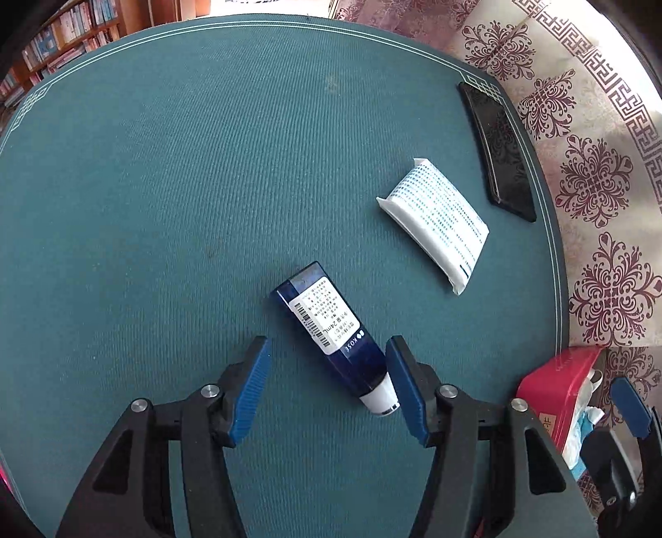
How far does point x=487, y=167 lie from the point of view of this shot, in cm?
Roughly 20.0 cm.
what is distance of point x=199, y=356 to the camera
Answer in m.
Roughly 0.133 m.
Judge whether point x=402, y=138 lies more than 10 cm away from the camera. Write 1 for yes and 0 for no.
1
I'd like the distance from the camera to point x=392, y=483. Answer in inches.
Roughly 5.6 in.
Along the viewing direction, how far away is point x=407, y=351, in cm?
Roughly 10.1 cm.
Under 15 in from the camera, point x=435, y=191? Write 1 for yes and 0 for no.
1
